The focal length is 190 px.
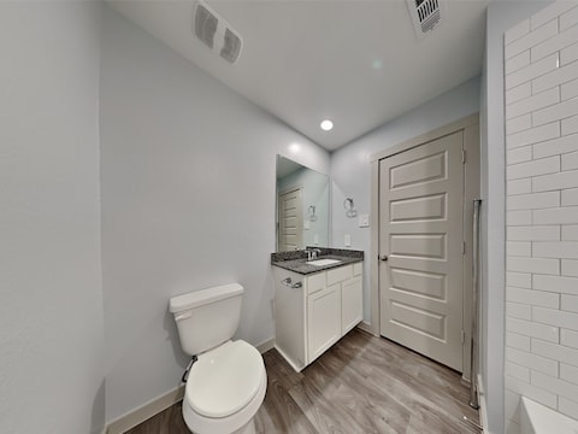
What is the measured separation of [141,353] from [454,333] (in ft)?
6.80

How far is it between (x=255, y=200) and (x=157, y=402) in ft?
4.62

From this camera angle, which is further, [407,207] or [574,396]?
[407,207]

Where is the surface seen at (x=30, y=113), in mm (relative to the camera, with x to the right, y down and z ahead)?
(-688, -290, 712)

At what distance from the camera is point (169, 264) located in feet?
4.55

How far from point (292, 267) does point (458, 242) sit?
51.3 inches

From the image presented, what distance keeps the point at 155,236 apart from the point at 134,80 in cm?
89

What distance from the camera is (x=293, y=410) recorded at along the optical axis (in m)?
1.20

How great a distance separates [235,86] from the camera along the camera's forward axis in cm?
159

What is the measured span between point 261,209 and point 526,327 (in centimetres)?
178

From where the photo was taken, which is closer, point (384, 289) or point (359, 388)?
point (359, 388)

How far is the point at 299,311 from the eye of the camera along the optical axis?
147 cm

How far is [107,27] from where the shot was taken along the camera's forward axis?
1.23 meters

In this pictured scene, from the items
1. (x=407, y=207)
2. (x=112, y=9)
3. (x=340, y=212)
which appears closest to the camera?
(x=112, y=9)

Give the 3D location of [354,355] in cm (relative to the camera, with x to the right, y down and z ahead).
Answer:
(61, 118, 156)

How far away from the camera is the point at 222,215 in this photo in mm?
1589

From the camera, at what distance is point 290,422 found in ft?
3.73

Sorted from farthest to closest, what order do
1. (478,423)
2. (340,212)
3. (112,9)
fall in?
(340,212) > (112,9) > (478,423)

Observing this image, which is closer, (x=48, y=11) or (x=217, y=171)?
(x=48, y=11)

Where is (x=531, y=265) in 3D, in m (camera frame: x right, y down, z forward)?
(1.08, 0.21, 0.63)

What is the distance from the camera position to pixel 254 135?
1.74 m

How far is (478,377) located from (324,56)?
7.46 ft

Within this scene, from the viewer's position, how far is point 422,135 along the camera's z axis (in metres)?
1.43
